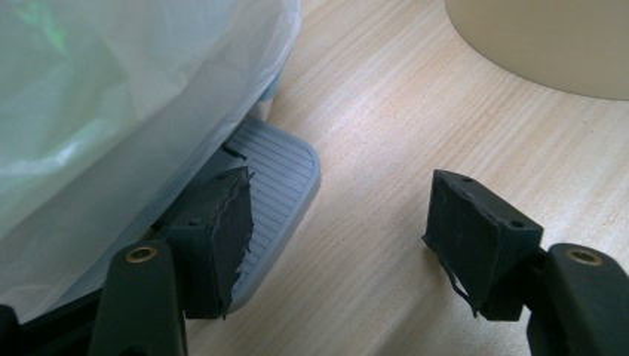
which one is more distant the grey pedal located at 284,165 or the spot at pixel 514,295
The grey pedal located at 284,165 is more distant.

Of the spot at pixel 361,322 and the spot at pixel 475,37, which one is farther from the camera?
Farther: the spot at pixel 475,37

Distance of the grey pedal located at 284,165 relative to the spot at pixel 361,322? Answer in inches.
About 2.3 in, straight-line.

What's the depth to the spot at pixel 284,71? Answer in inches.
That's 6.3 in.

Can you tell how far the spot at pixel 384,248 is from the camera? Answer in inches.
Roughly 4.3 in from the viewpoint.

